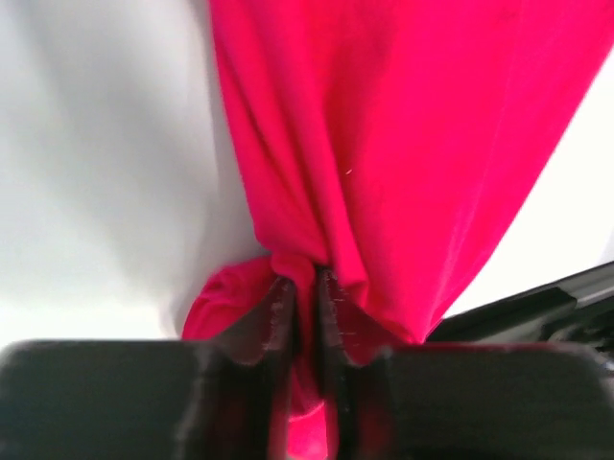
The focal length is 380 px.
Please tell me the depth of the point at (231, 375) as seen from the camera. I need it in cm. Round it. 4 cm
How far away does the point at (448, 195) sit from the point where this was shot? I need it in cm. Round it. 15 cm
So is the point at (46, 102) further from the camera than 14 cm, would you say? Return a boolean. false
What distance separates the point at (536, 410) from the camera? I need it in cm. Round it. 3 cm
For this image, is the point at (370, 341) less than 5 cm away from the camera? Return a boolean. false
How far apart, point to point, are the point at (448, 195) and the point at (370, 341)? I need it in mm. 97 mm
